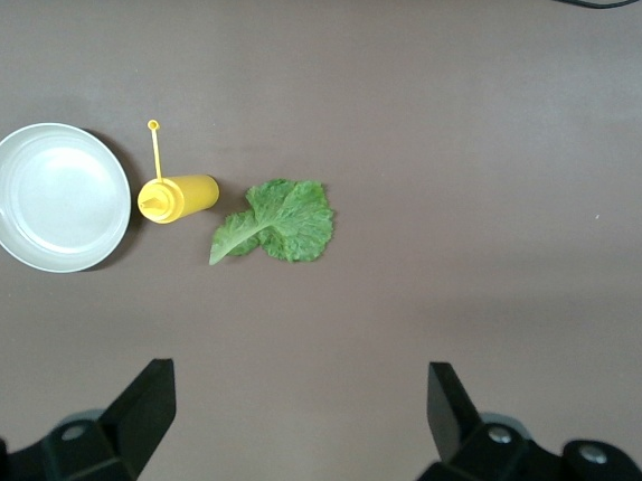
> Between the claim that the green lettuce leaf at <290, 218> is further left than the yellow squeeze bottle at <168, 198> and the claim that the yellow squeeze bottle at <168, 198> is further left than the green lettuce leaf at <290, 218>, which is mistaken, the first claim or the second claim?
The first claim.
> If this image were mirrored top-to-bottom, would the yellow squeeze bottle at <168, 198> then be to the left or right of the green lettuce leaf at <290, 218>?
Left.
